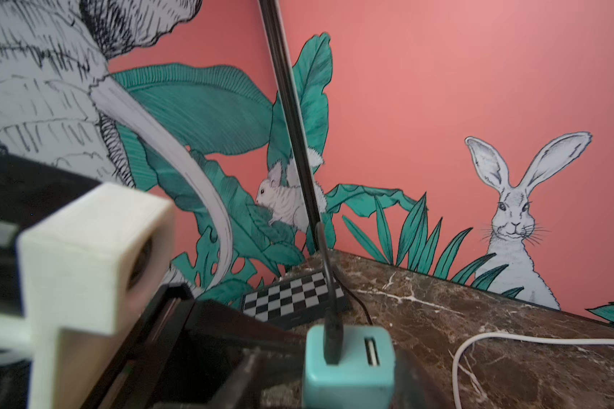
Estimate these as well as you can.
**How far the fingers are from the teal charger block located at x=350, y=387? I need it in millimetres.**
12 millimetres

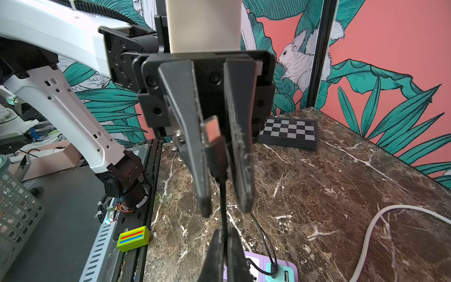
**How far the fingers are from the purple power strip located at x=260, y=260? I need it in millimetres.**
244 millimetres

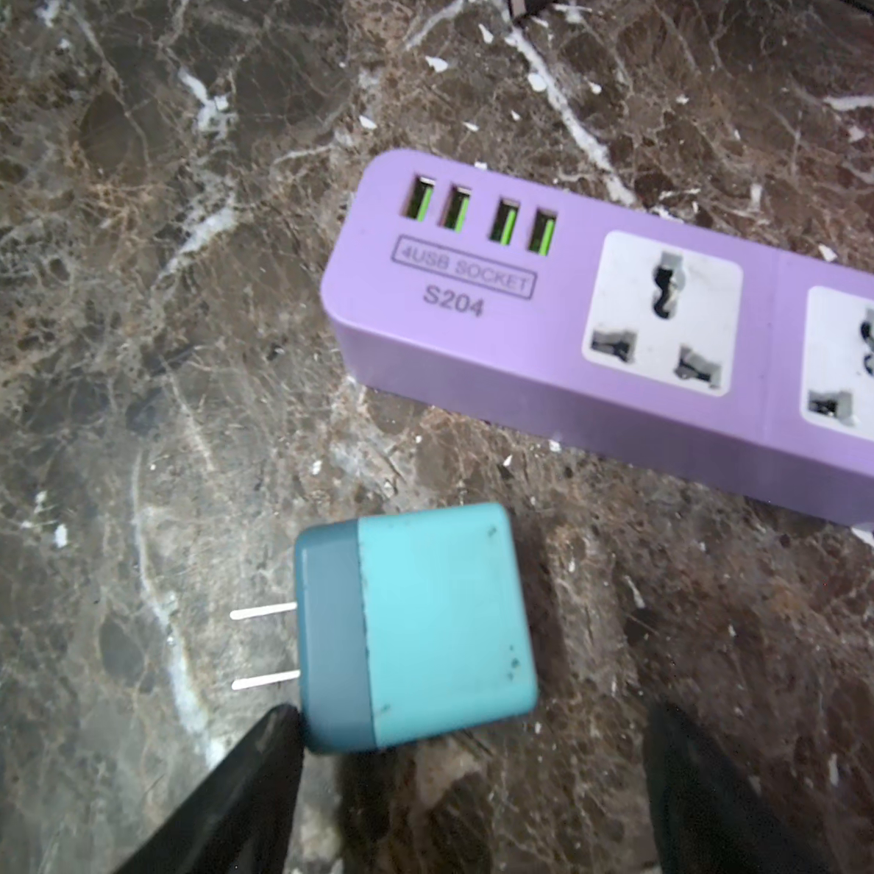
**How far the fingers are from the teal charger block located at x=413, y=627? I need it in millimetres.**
21 millimetres

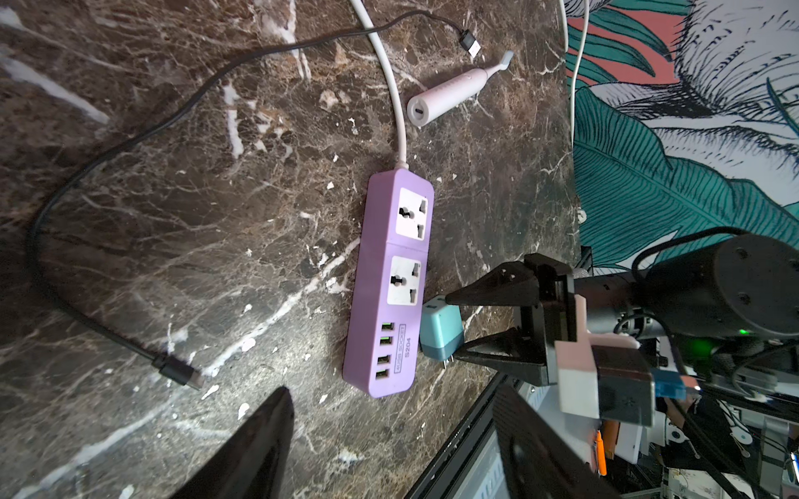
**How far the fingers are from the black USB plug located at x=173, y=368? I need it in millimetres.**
120 millimetres

